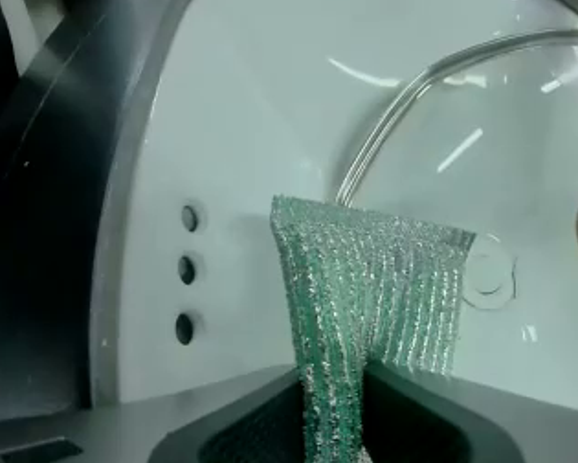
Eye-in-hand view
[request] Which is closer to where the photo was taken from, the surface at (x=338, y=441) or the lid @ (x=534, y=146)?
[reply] The surface at (x=338, y=441)
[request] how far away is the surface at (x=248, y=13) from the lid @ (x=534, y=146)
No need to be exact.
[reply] 9 inches
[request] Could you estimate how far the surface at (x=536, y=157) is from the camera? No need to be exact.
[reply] 6 inches
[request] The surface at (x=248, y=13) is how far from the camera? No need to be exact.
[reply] 6 inches
